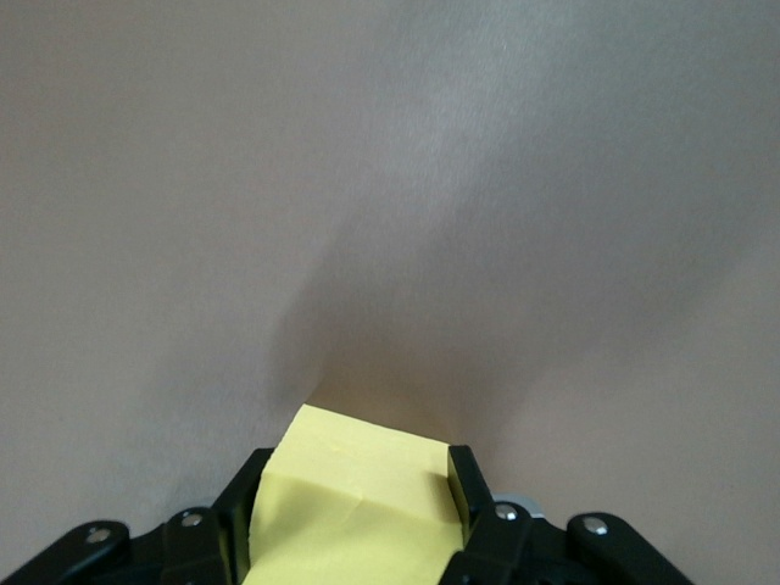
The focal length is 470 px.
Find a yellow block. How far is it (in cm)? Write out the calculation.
Position in the image: (356, 508)
Endpoints: (257, 494), (450, 494)
Size in the image = 450 - 257 = 193 px
Real size ≈ 5.5 cm
Distance = focal length * real size / size in the image = 470 * 5.5 / 193 = 13.4 cm
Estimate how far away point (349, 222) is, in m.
0.178
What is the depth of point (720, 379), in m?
0.181
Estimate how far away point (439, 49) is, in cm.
17.4
